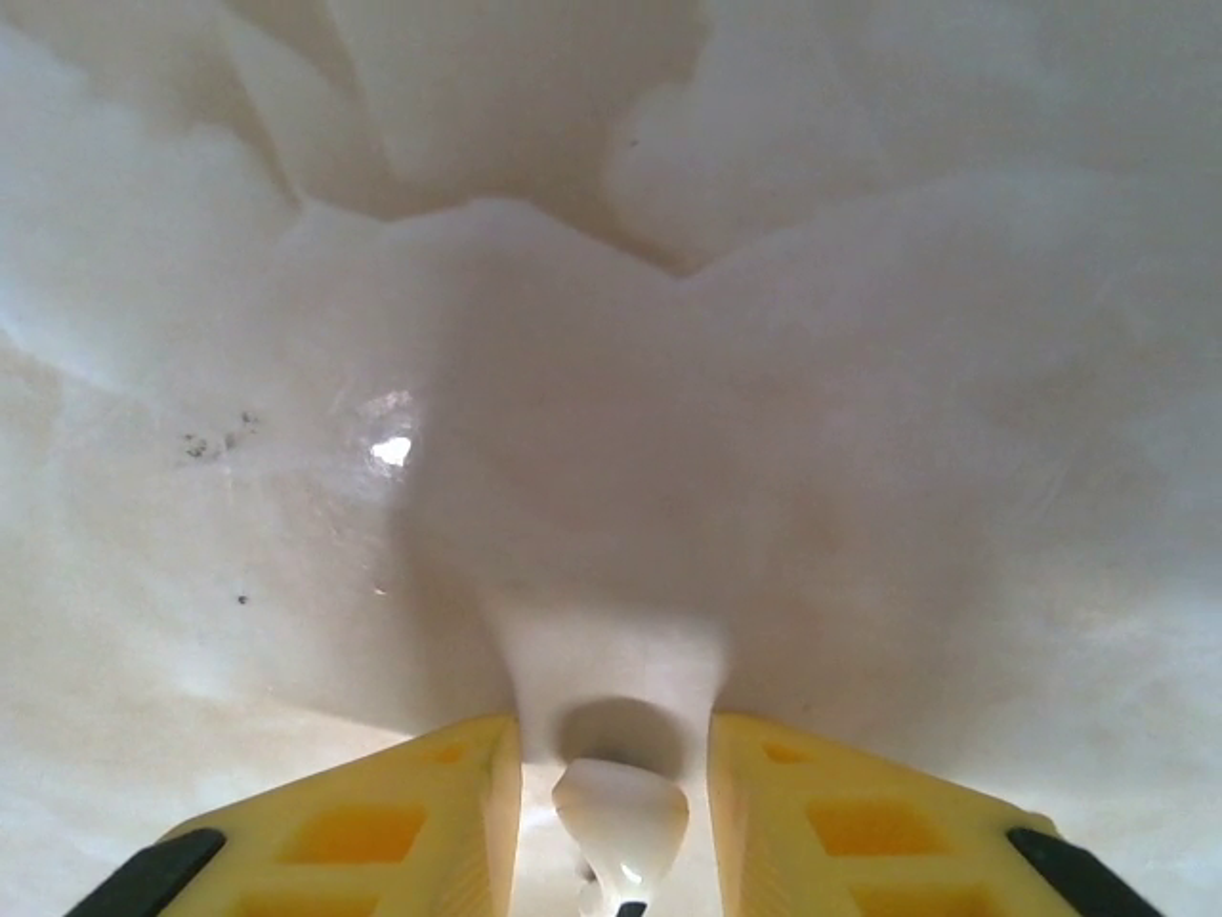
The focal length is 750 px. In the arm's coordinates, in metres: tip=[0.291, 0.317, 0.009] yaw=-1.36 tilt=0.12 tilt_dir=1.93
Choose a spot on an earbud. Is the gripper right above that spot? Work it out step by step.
Earbud: at (621, 820)
Where the gripper would land: (616, 750)
Offset right in the picture ~ 0.000 m
Offset up in the picture ~ -0.003 m
Picture right, in the arm's axes = (cos(yaw), sin(yaw)) = (cos(-1.36), sin(-1.36)) = (0.209, -0.978)
Picture up, in the arm's axes = (-sin(yaw), cos(yaw)) = (0.978, 0.209)
Move = offset right * picture right + offset up * picture up = 0.000 * (0.209, -0.978) + (-0.003) * (0.978, 0.209) = (-0.003, -0.001) m
Target = tip + move = (0.291, 0.317) + (-0.003, -0.001) = (0.288, 0.316) m
Length of the move = sqrt((-0.003)**2 + (-0.001)**2) = 0.003 m
Lined up (within 0.02 m)? 0.003 < 0.02, so yes
